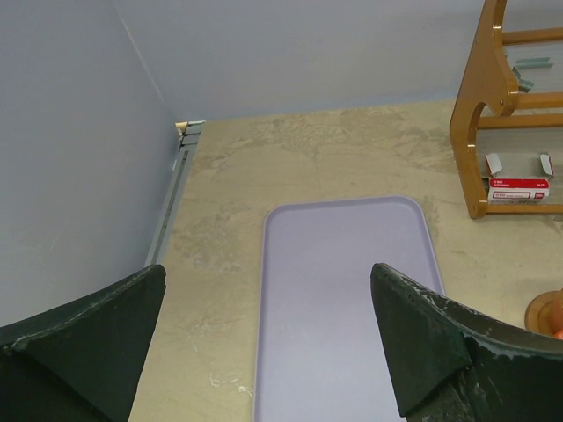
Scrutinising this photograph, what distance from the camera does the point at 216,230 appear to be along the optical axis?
51.7 cm

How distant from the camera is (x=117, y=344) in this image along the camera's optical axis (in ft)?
0.34

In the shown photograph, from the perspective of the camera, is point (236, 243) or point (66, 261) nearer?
point (66, 261)

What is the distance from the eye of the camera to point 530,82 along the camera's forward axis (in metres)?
0.38

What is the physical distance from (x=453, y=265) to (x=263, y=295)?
243mm

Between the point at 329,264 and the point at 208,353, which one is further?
the point at 329,264

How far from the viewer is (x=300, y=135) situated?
61.3 centimetres

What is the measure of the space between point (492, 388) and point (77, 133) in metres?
0.49

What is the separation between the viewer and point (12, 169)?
33.4cm

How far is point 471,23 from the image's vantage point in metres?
0.52

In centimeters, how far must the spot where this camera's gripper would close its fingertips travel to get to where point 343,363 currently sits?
27.9

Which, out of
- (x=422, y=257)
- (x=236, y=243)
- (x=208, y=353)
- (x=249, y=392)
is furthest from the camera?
(x=236, y=243)

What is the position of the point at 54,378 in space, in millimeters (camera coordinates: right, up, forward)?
(-52, -37, 75)

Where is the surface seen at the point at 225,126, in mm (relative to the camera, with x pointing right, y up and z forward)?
(-117, 170, 663)

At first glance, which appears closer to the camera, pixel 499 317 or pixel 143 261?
pixel 499 317

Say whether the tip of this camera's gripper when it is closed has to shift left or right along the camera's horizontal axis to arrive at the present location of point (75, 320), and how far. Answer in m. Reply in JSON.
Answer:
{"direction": "left", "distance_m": 0.044}

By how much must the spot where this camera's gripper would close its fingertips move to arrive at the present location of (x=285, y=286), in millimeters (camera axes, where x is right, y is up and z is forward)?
(8, -69, 296)

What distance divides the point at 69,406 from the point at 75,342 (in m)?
0.01

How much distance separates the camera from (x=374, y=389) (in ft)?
1.18

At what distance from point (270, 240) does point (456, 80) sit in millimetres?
430

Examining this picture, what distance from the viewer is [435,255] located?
0.44 metres

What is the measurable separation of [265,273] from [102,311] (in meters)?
0.37

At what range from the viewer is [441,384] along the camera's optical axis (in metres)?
0.08

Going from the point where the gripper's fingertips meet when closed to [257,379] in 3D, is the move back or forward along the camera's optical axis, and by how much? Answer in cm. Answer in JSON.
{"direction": "forward", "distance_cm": 23.4}

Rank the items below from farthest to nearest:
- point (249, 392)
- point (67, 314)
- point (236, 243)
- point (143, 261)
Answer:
point (143, 261) > point (236, 243) > point (249, 392) > point (67, 314)

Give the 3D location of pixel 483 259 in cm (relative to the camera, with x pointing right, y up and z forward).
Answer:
(24.8, -5.8, 42.6)

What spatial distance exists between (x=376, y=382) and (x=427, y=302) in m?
0.31
